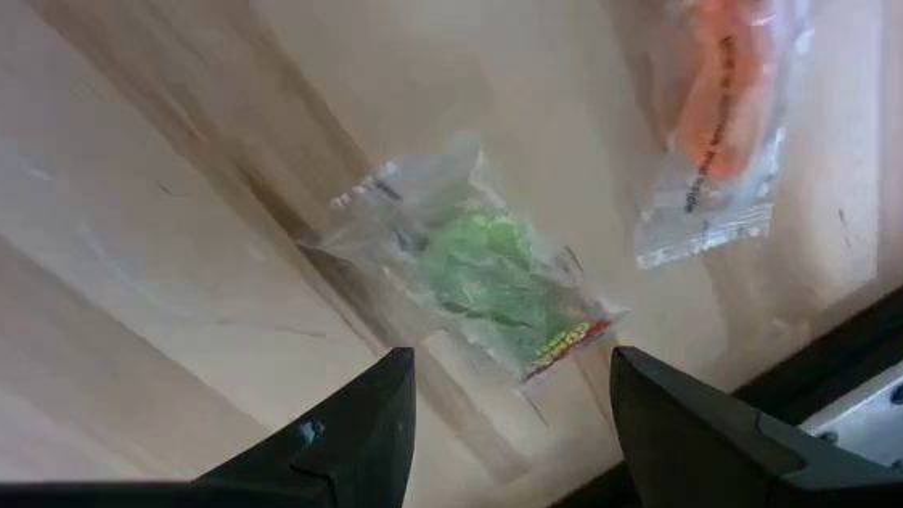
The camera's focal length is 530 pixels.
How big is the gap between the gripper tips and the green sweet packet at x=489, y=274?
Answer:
2.9 centimetres
